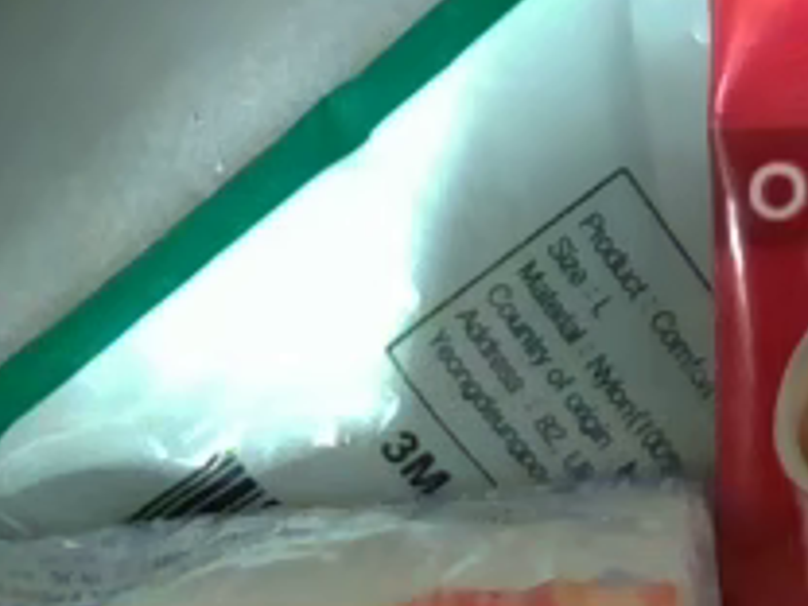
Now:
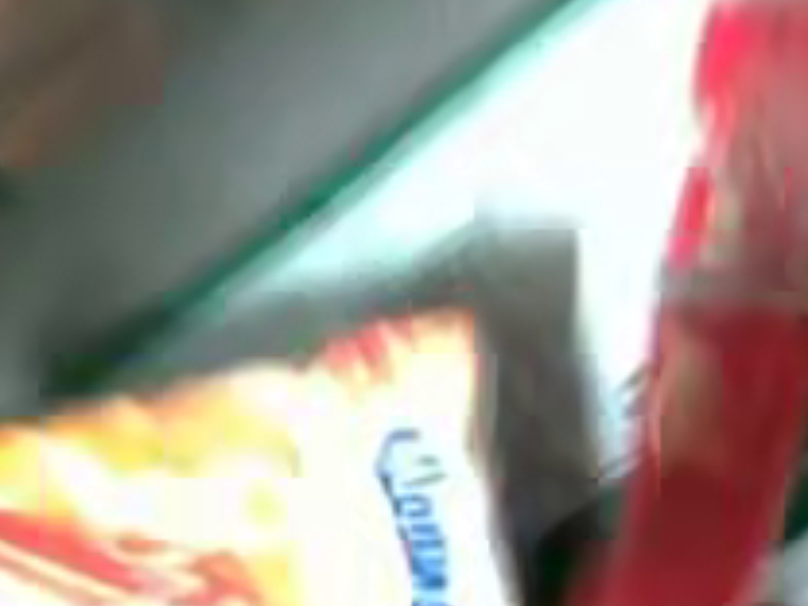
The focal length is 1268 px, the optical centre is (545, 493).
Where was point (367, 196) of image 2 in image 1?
[417, 124]
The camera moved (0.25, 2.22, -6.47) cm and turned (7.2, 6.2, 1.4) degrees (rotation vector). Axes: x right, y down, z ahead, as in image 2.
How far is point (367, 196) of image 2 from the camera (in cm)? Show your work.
Same point in image 1: (417, 124)
Lens distortion: small
Without the rotation = (417, 124) rotated by (-7.2, -6.2, -1.4) degrees = (275, 292)
Shift in y = 292 - 196 = 96 px
Pixels from centre = 292 - 493 = -201 px
Depth = (focal length × move down - pixels from centre × move ahead) / shift = (1268 × 2.22 - (-201) × (-6.47)) / 96 = (2814.96 - 1300.47) / 96 = 1514.49 / 96 = 15.8 cm
